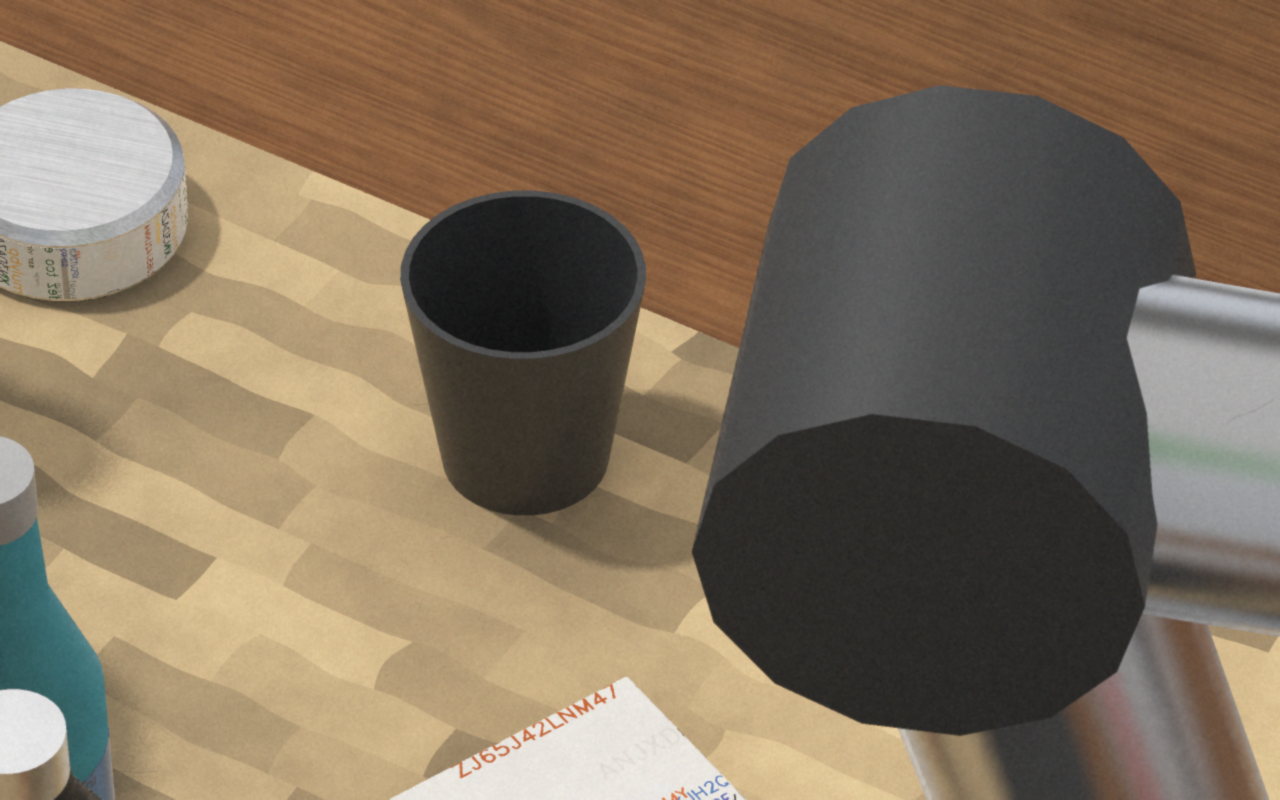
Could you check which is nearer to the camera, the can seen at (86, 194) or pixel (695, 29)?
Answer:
The can seen at (86, 194).
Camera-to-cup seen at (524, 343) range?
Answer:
2.03 m.
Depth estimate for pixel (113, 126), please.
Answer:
2.10 m.
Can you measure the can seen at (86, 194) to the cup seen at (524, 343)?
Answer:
0.17 m.
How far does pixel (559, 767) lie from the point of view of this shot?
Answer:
1.89 m.
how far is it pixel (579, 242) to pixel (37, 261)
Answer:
0.21 m.
